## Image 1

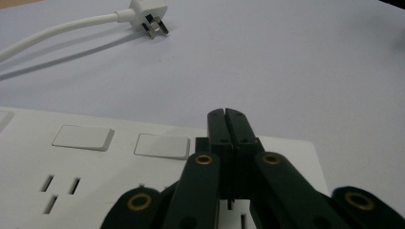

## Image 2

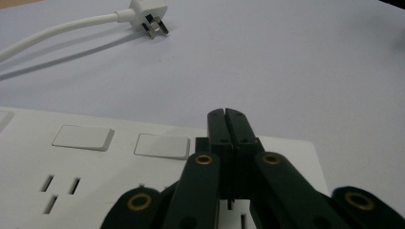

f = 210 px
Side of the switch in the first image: left.
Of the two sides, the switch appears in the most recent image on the left.
